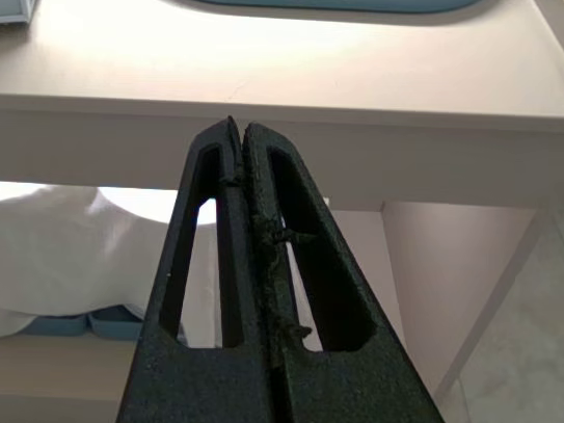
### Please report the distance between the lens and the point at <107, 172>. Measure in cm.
52.5 cm.

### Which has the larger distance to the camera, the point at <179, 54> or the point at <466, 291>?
The point at <466, 291>.

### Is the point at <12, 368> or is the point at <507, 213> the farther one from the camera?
The point at <12, 368>.

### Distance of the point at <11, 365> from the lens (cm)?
83.9 cm.

